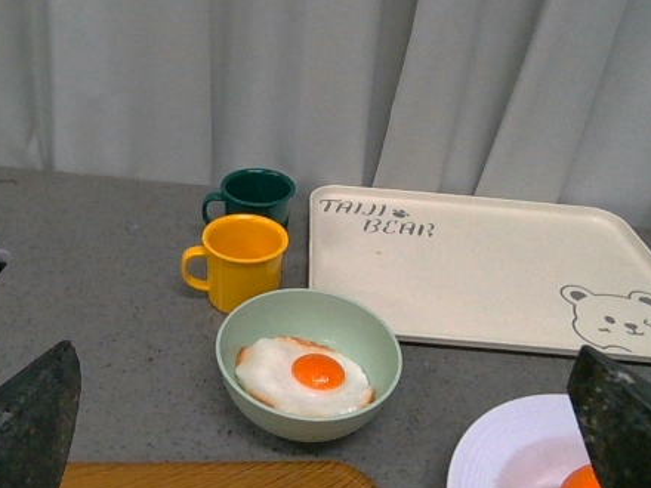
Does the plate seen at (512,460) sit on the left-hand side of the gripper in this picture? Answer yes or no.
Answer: no
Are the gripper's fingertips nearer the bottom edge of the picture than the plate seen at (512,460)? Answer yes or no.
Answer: no
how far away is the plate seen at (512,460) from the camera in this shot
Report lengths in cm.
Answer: 39.7 cm
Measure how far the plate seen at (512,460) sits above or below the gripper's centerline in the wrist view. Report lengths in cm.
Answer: 25.2 cm down
